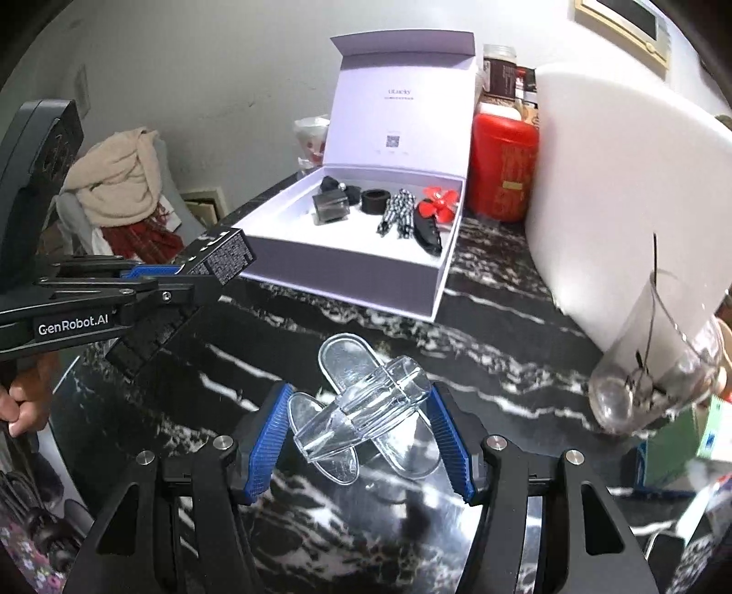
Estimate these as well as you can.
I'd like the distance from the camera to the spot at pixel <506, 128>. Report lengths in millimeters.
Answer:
268
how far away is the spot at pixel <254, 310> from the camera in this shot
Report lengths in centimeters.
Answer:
26.6
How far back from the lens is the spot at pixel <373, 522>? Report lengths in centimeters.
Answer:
13.3
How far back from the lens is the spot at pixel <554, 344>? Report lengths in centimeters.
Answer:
21.2
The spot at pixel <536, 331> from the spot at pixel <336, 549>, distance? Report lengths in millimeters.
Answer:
237
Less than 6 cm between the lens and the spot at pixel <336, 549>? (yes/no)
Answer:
no
